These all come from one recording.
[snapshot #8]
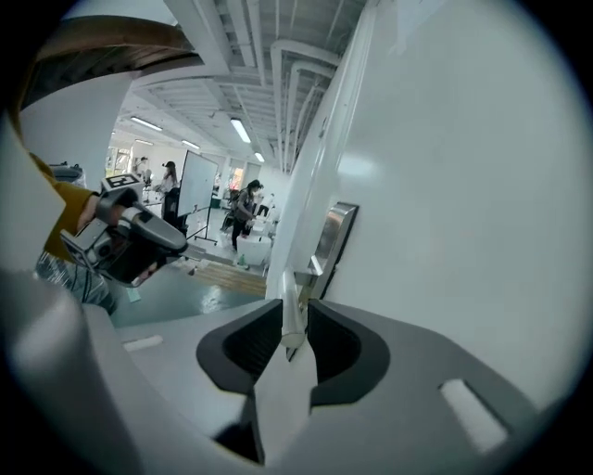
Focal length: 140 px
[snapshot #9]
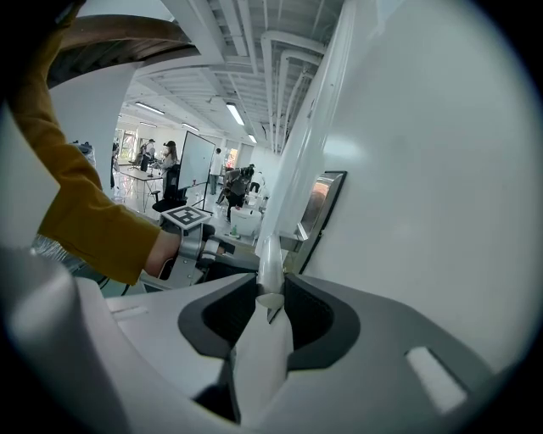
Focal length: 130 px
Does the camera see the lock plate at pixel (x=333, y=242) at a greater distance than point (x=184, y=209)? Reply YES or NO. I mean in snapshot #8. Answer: NO
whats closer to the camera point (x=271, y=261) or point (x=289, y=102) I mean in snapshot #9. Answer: point (x=271, y=261)
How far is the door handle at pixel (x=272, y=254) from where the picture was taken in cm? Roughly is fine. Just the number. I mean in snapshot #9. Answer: 13
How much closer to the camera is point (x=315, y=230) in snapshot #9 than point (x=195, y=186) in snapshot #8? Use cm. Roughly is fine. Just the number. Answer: 165
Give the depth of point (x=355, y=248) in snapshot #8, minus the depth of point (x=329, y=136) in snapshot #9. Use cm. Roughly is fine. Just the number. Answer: -7
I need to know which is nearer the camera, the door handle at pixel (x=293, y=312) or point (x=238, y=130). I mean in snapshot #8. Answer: door handle at pixel (x=293, y=312)
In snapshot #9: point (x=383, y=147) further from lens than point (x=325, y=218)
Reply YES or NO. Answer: NO
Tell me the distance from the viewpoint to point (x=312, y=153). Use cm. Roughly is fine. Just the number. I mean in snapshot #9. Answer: 29
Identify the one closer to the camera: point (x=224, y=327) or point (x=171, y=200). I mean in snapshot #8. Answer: point (x=224, y=327)
